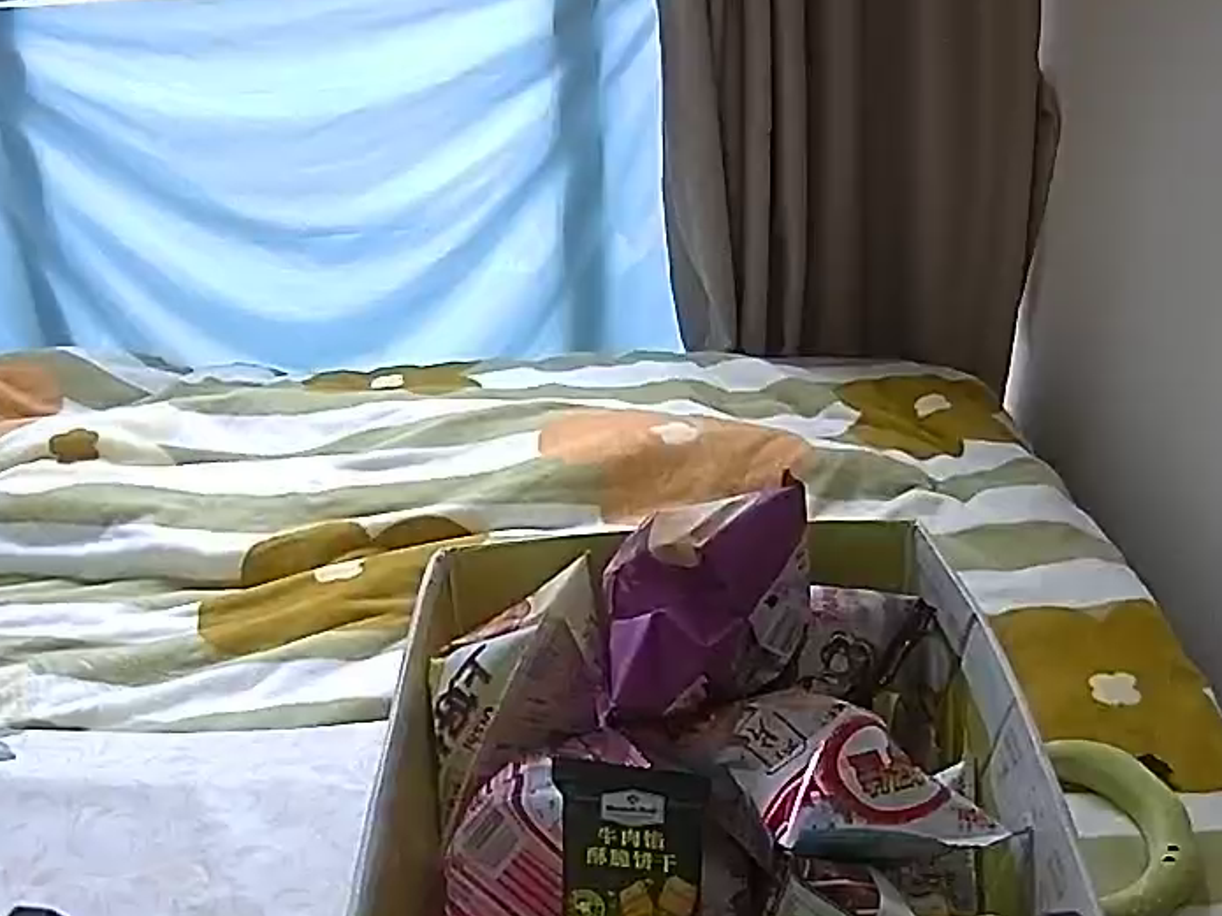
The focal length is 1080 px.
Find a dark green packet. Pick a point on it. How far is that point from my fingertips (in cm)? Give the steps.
Where the fingertips would meet: at (548, 913), depth ≈ 12.9 cm
Dark green packet: at (626, 818), depth ≈ 34.8 cm
Ahead = object depth - fingertip depth = 34.8 - 12.9 = 21.9 cm
Right of the fingertips ≈ 2.7 cm
Down from the fingertips ≈ 2.9 cm
Total distance = √(ahead² + right² + down²) = √(21.9² + 2.7² + 2.9²) = 22.3 cm
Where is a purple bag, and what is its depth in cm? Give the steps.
Position in the image: (705, 588)
Edge pixels: (603, 601), (807, 597)
Size in the image = √((807 - 603)² + (601 - 597)²) = 204 px
Physical size ≈ 8.0 cm
Depth = focal length · physical size / size in the image = 1080 · 8.0 / 204 = 42.4 cm
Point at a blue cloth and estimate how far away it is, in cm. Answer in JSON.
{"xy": [373, 160], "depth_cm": 157.0}
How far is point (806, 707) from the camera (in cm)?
38.2
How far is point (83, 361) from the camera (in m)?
1.46
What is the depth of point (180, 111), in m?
1.50
